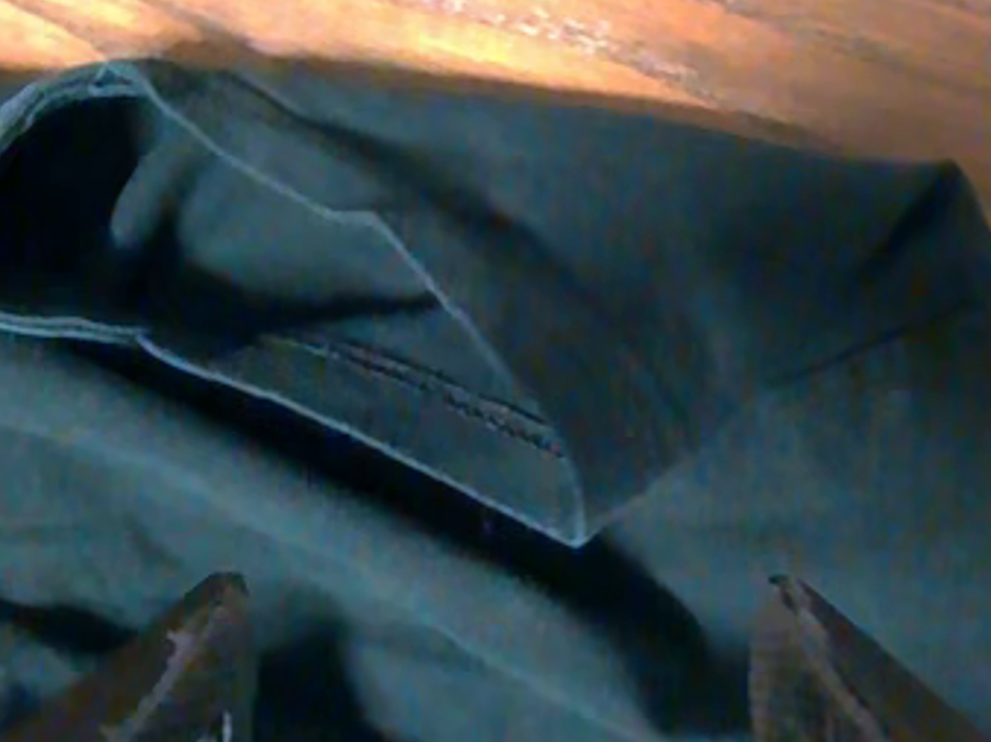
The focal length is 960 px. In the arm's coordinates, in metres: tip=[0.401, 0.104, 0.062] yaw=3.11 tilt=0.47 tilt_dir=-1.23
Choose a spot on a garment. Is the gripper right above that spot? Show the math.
Garment: pixel (625, 438)
Where the gripper would land: (567, 533)
Gap right in the picture ≈ 0.008 m
Gap up in the picture ≈ 0.014 m
Picture right, in the arm's axes = (cos(yaw), sin(yaw)) = (cos(3.11), sin(3.11)) = (-1.000, 0.032)
Picture up, in the arm's axes = (-sin(yaw), cos(yaw)) = (-0.032, -1.000)
Move = gap right × picture right + gap up × picture up = 0.008 × (-1.000, 0.032) + 0.014 × (-0.032, -1.000) = (-0.008, -0.014) m
New position = tip + move = (0.401, 0.104) + (-0.008, -0.014) = (0.393, 0.090) m
Length of the move = √((-0.008)² + (-0.014)²) = 0.016 m
Lined up (within 0.02 m)? 0.016 < 0.02, so yes
